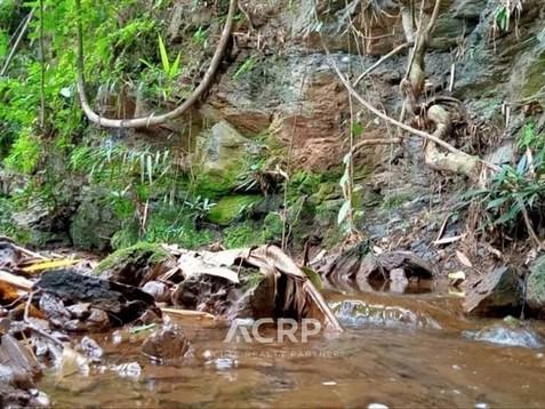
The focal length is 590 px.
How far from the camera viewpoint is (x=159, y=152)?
306 inches

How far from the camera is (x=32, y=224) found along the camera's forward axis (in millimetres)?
8258

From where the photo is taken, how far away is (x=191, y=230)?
23.3 feet

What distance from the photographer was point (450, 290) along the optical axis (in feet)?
13.5

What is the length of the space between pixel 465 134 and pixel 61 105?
238 inches

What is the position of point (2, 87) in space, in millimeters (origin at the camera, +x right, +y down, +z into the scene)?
(-4104, -1784, 9070)

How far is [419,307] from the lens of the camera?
3.38 metres

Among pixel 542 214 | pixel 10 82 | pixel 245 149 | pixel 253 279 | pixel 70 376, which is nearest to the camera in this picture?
pixel 70 376

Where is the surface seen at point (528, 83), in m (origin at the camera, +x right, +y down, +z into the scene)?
(2.47, -1.16, 5.66)

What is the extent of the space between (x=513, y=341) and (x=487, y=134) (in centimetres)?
356

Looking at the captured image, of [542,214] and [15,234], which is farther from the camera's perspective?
[15,234]

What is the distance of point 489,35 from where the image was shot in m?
6.17

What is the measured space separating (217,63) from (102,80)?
6.15 ft

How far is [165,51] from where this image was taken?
756 centimetres

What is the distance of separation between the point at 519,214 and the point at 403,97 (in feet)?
7.13

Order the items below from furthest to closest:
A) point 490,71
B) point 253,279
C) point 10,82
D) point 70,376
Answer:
point 10,82 > point 490,71 > point 253,279 > point 70,376

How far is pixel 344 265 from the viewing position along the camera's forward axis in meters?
5.11

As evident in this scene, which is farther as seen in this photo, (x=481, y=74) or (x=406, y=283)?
(x=481, y=74)

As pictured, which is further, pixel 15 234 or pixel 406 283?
pixel 15 234

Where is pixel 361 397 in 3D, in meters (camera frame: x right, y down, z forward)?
(0.27, 0.58, 1.76)

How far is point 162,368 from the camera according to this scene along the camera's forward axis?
206cm

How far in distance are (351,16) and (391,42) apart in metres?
0.56

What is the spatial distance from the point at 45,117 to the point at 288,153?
4.21 m
